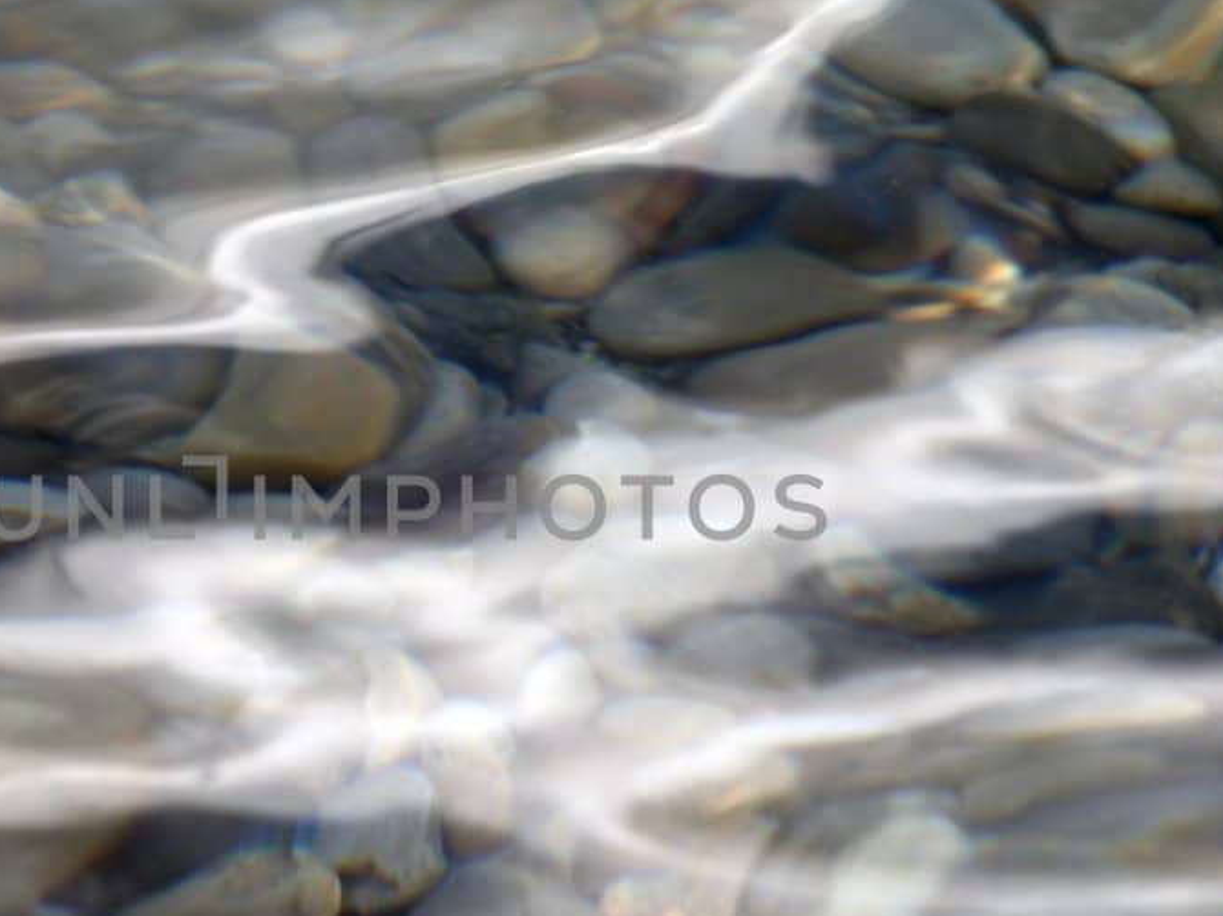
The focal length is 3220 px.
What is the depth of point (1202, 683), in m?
0.574
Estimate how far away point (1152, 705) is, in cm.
57.0
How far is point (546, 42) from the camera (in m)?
0.694
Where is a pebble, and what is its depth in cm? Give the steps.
Location: (725, 303)
Edges: (585, 320), (875, 285)
Apparent span = sqrt((875 - 585)^2 + (320 - 285)^2) = 292 px
Actual span: about 5.8 cm
Depth = focal length * actual span / apparent span = 3220 * 5.8 / 292 = 64.0 cm
